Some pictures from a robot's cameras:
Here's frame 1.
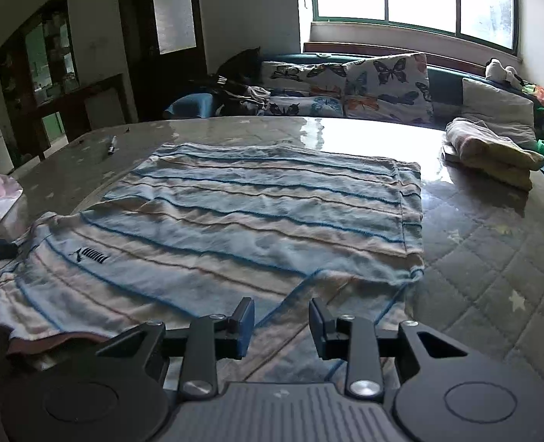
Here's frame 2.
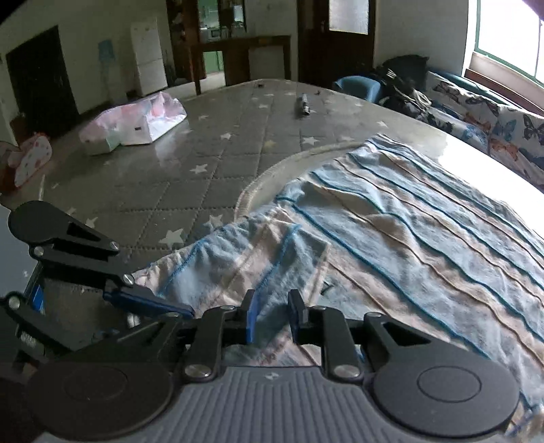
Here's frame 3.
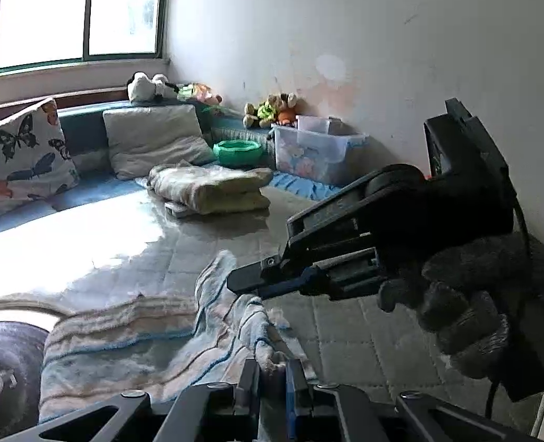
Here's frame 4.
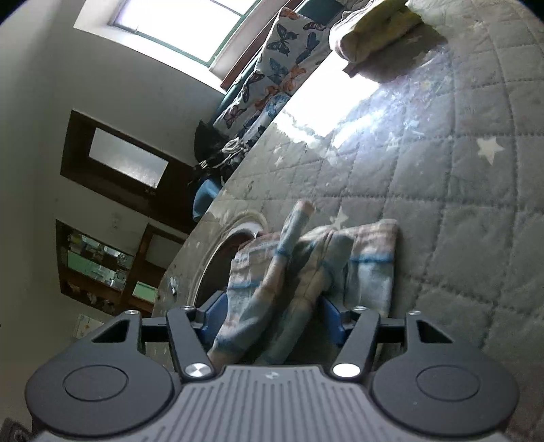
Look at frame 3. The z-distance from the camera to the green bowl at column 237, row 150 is 6.8 ft.
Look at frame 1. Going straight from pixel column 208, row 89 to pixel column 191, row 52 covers 3.3 ft.
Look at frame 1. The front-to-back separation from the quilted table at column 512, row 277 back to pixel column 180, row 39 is 7.1 ft.
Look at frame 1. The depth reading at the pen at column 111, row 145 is 1.8 ft.
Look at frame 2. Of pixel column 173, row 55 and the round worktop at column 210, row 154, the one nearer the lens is the round worktop at column 210, row 154.
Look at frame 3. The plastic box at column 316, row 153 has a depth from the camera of 6.3 ft.
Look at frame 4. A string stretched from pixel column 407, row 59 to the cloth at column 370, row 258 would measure 0.8 ft.
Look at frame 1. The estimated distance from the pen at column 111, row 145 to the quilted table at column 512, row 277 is 2.4 ft.
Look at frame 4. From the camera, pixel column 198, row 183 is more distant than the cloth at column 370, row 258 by 5.4 ft.
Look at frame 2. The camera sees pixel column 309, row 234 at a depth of 0.7 ft.
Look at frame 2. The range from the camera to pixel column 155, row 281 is 0.6 ft.
